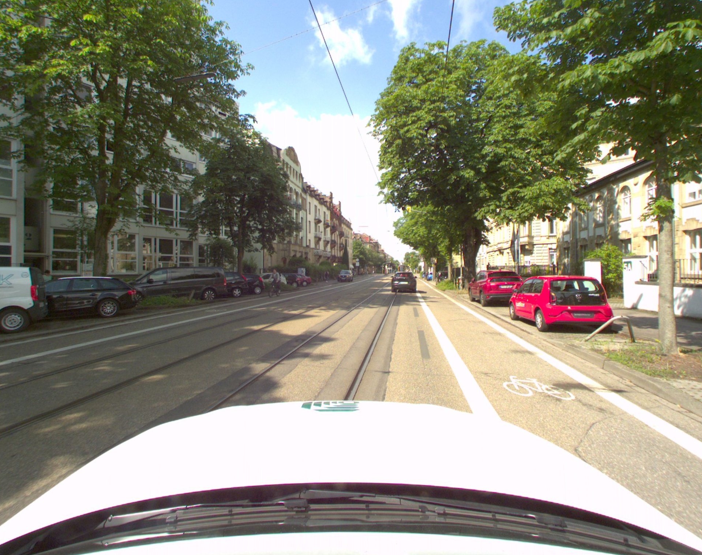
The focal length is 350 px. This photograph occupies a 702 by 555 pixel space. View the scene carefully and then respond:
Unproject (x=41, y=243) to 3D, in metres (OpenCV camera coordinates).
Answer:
(-18.77, -2.02, 20.07)

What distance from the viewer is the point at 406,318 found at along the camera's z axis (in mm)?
11334

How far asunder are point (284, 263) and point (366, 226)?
682 inches

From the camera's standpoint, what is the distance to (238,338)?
7759 mm

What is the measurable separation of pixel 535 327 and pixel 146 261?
87.7 ft

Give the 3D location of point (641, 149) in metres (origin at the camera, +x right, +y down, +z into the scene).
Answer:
(4.97, -2.18, 6.43)

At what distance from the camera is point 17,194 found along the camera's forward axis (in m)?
16.1

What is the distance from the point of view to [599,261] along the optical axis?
54.6ft

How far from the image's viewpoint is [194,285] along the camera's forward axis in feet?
57.7

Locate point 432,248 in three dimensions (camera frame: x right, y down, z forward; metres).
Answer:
(12.08, -4.31, 54.49)

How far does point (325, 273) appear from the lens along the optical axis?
158ft

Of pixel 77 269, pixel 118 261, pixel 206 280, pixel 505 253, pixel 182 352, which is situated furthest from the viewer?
pixel 505 253

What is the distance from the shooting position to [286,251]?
4949 centimetres

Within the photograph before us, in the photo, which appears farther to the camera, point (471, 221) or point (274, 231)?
point (274, 231)

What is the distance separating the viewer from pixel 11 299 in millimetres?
8420

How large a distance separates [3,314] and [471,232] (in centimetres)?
2299

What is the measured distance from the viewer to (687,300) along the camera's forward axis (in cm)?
1136

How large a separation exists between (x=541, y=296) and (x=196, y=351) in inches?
341

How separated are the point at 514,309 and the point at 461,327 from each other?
3.17 meters

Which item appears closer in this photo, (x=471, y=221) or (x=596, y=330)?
(x=596, y=330)

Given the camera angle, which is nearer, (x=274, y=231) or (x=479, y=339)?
(x=479, y=339)

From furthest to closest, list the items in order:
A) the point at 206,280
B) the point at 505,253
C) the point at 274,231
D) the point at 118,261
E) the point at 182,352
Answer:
1. the point at 505,253
2. the point at 274,231
3. the point at 118,261
4. the point at 206,280
5. the point at 182,352

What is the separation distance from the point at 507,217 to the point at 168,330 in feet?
55.4
